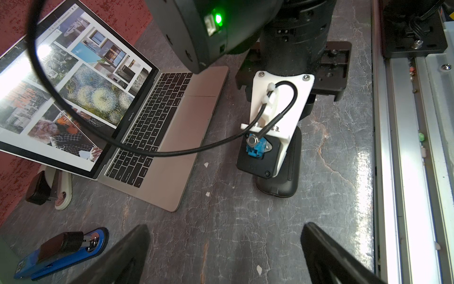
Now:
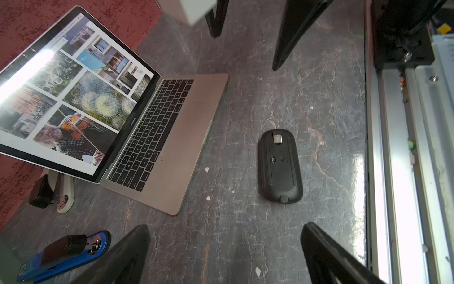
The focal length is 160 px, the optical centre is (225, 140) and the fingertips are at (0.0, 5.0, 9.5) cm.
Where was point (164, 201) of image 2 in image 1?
[163, 197]
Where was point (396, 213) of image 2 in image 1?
[406, 209]
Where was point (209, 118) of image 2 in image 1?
[209, 112]
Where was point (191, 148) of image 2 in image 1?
[190, 143]
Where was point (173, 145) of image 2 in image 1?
[171, 140]
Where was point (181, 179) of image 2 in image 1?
[180, 175]
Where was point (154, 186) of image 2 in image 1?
[153, 182]
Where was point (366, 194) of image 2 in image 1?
[374, 189]
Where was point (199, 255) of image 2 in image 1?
[199, 252]
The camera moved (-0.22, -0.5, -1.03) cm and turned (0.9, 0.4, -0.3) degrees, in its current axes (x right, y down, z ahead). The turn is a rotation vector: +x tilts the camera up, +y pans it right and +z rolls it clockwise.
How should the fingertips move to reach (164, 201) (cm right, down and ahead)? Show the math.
Same point in image 1: (163, 197)
Lens distortion: small
With the camera's turn undone = (163, 197) rotated by (-0.9, -0.4, 0.3) degrees = (161, 200)
Shift in x = 161 - 164 = -3 px, too small to triangulate
Depth by eye ≈ 27.9 cm
Right of the camera ≈ -10.7 cm
Down from the camera ≈ 9.9 cm
From the fingertips = (right, down, depth) - fingertips = (-10.7, 9.9, 27.9) - (0.0, 5.0, 9.5) = (-10.7, 4.9, 18.4) cm
Would closing now pinch that exact spot? no
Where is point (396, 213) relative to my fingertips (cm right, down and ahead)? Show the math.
Same point in image 1: (406, 209)
Lens distortion: small
With the camera's turn undone = (406, 209) rotated by (-0.9, -0.4, 0.3) degrees = (404, 212)
Shift in x = 404 - 396 = 8 px, too small to triangulate
Depth by eye ≈ 19.0 cm
Right of the camera ≈ 20.5 cm
Down from the camera ≈ 8.2 cm
From the fingertips = (right, down, depth) - fingertips = (20.5, 8.2, 19.0) - (0.0, 5.0, 9.5) = (20.5, 3.2, 9.5) cm
Would closing now pinch that exact spot? no
